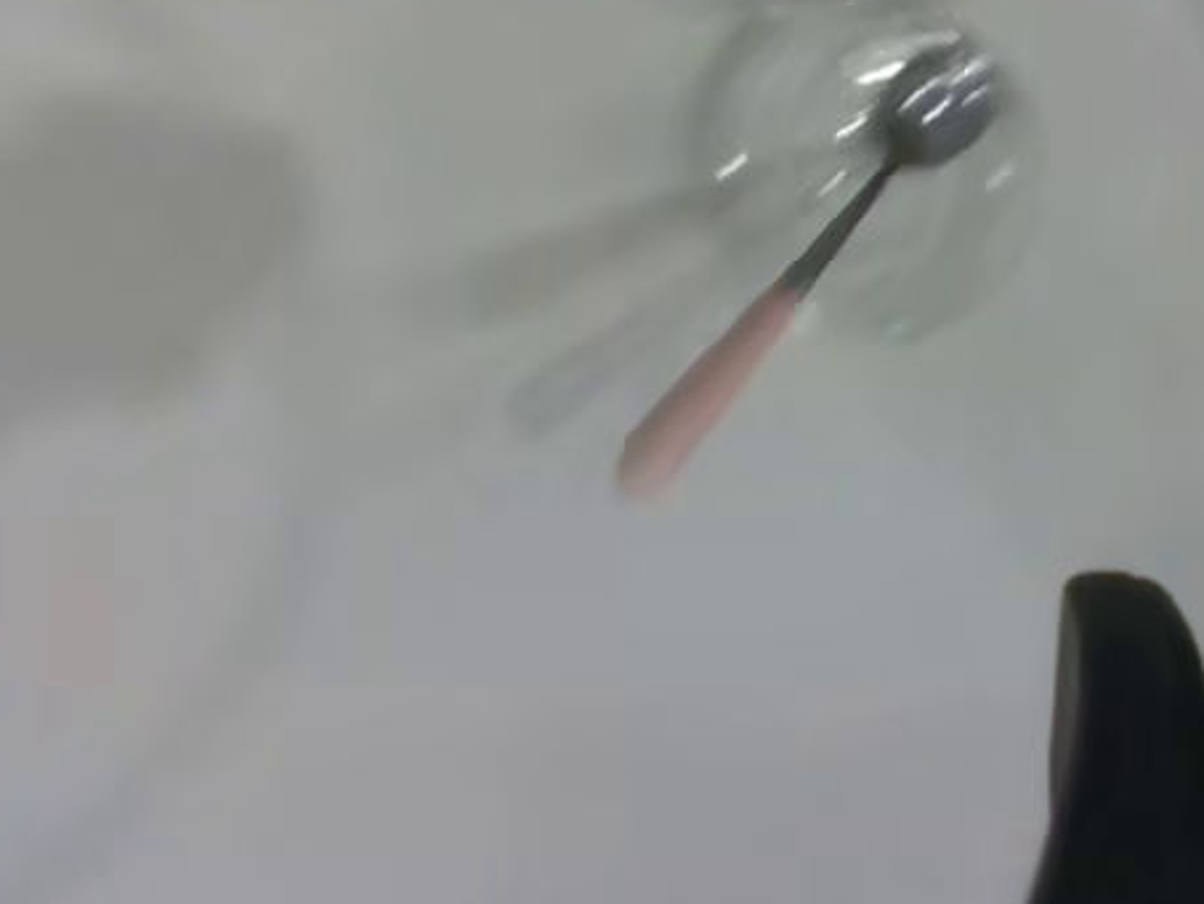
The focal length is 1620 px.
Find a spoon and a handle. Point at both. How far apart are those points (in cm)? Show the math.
Spoon: pixel (934, 110), depth ≈ 40.7 cm
Handle: pixel (655, 450), depth ≈ 38.5 cm
Gap across the image ≈ 10.8 cm
Depth gap = 40.7 - 38.5 = 2.2 cm
Total distance = √(gap across the image² + depth gap²) = √(10.8² + 2.2²) = 11.0 cm
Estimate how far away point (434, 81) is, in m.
0.342
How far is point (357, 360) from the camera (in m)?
0.344
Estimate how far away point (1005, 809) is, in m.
0.460
